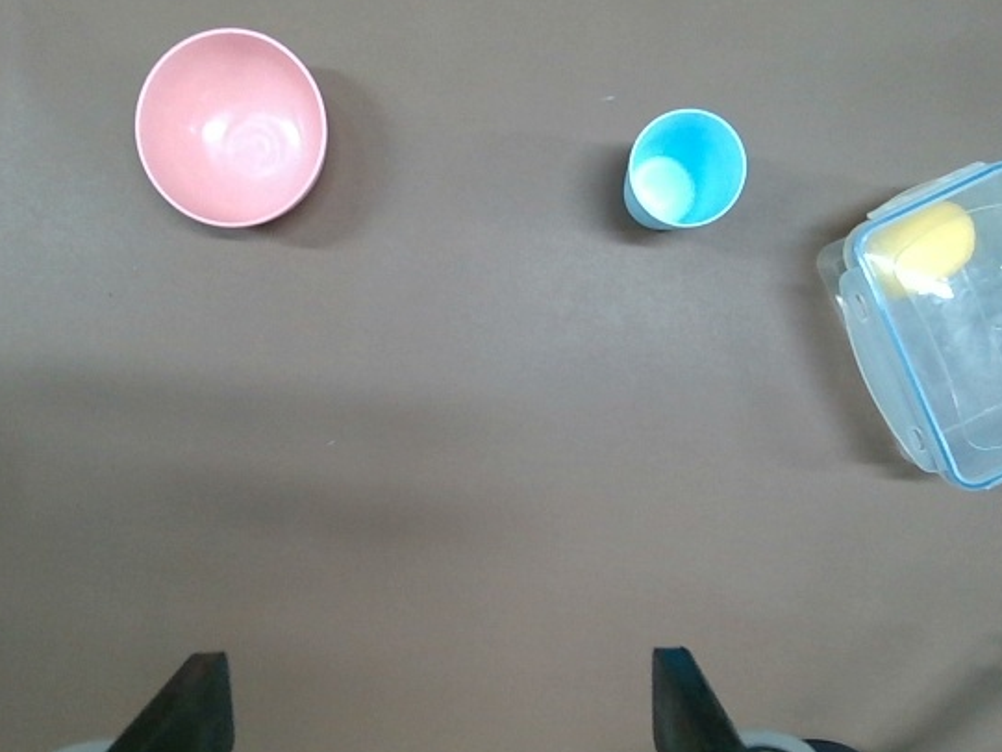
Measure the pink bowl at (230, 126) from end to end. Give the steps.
True size ≈ 13.5 cm
Opposite edges: (231, 28), (231, 226)
Apparent size = 226 - 28 = 198 px
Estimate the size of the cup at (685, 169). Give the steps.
True size ≈ 8.3 cm
Opposite edges: (685, 110), (685, 226)
Apparent size = 226 - 110 = 116 px
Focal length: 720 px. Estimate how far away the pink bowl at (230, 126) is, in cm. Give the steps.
Depth = focal length × true size / apparent size = 720 × 13.5 / 198 = 49.1 cm
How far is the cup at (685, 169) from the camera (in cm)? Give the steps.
Depth = focal length × true size / apparent size = 720 × 8.3 / 116 = 51.5 cm
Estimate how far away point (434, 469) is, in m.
0.562
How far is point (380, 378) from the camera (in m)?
0.556
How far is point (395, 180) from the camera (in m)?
0.543
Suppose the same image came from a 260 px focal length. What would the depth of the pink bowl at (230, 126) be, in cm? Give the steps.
Depth = focal length × true size / apparent size = 260 × 13.5 / 198 = 17.7 cm
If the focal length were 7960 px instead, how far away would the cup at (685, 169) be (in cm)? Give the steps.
Depth = focal length × true size / apparent size = 7960 × 8.3 / 116 = 569.6 cm
